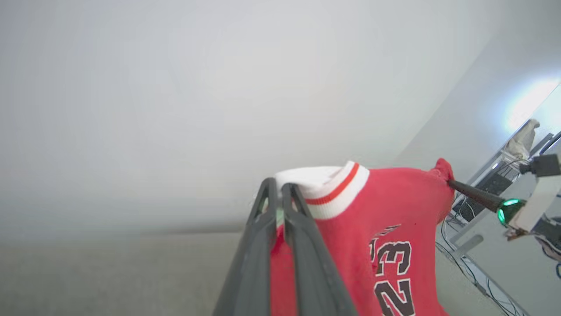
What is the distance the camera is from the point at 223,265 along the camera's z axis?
291 millimetres

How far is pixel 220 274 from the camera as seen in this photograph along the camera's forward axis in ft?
0.909

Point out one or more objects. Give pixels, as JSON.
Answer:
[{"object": "red jersey", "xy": [394, 206]}]

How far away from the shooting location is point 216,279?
0.270 m
